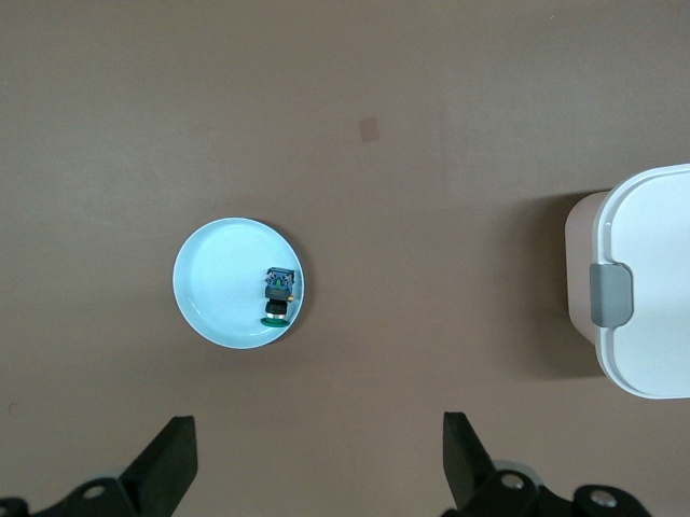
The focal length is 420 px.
> Q: distance between the spot at <289, 288> and the blue plate at <210, 296>?
1: 7.1 centimetres
2: 12.5 centimetres
2
> The blue plate at <210, 296> — depth?
1: 60.0 centimetres
2: 96.0 centimetres
3: 37.5 centimetres
1
> Of the spot at <289, 288> and the spot at <71, 476>, is the latter farther from the camera?
1: Yes
2: No
1
> Depth estimate for the spot at <423, 500>, please.
1: 63.0 centimetres
2: 33.9 centimetres
3: 117.1 centimetres
1
> Estimate, in the real 3D scene, the distance from the spot at <71, 476> to the spot at <423, 500>.
1: 55.7 centimetres
2: 18.5 centimetres
3: 38.6 centimetres
4: 26.7 centimetres
1
> What's the straight distance from the spot at <395, 285> over to the spot at <522, 220>?
1: 19.2 centimetres
2: 6.0 centimetres
3: 3.3 centimetres
4: 10.7 centimetres
1
> what depth is the spot at <431, 366> at
1: 59.8 centimetres
2: 37.7 centimetres
1
> What's the range from the camera to the spot at <395, 285>?
1: 32.4 centimetres
2: 18.0 centimetres
3: 10.0 centimetres
4: 58.3 centimetres
4
